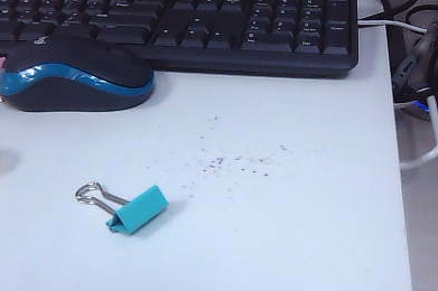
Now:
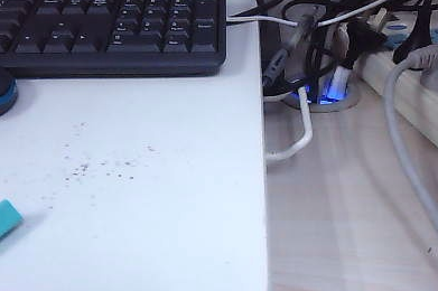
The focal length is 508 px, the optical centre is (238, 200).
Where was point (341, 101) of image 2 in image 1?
out of view
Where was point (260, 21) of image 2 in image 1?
[387, 26]
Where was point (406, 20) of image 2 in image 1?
out of view
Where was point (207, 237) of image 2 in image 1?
[345, 242]
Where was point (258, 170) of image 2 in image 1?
[394, 180]
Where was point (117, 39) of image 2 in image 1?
[250, 37]
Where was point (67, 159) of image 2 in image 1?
[204, 151]
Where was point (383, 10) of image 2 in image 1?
out of view
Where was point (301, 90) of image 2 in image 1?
[431, 99]
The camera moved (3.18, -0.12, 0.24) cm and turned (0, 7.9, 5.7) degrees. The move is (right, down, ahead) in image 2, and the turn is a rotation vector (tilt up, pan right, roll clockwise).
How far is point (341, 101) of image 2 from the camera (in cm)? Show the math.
Match in image 1: out of view, so can't triangulate
Estimated depth ~ 45.2 cm
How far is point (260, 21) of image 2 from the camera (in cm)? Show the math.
Match in image 1: (387, 26)
Lens distortion: small
With the camera's turn undone = (387, 26) rotated by (0, -7.9, -5.7) degrees = (296, 21)
Disparity in x = 296 - 260 = 36 px
Pixels from centre = 296 - 238 = 58 px
Depth = (focal length * move right - pixels from centre * move ahead) / disparity = (508 * 3.18 - 58 * 0.24) / 36 = (1615.44 - 13.92) / 36 = 1601.52 / 36 = 44.5 cm
